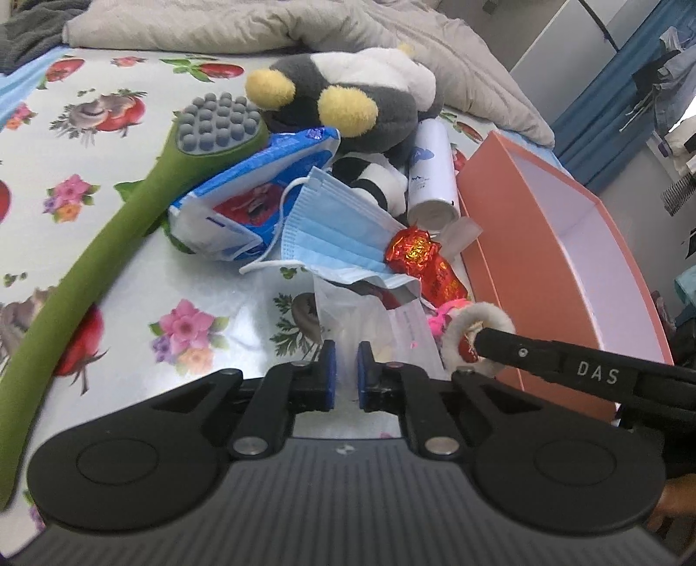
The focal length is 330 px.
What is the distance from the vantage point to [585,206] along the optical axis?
17.99 inches

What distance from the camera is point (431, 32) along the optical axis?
70.1 cm

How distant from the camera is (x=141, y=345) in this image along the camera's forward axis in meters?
0.190

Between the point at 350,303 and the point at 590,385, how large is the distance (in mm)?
126

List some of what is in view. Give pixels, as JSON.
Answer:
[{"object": "white fuzzy ring", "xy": [452, 339]}]

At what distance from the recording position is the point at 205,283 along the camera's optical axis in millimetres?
235

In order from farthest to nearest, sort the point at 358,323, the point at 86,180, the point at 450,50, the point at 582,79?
1. the point at 582,79
2. the point at 450,50
3. the point at 86,180
4. the point at 358,323

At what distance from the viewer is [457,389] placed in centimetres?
8.7

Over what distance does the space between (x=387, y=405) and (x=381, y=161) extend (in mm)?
326

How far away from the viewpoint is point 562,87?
1.610 meters

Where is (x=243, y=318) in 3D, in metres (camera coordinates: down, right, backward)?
(0.034, -0.078, -0.234)

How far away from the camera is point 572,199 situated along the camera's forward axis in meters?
0.446

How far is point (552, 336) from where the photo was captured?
241mm

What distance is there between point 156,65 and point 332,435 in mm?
489

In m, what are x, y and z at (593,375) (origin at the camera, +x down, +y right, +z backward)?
(0.045, 0.107, -0.105)

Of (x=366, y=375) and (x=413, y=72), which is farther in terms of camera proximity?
(x=413, y=72)

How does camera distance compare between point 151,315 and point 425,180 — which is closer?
point 151,315

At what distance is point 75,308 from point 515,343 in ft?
0.933
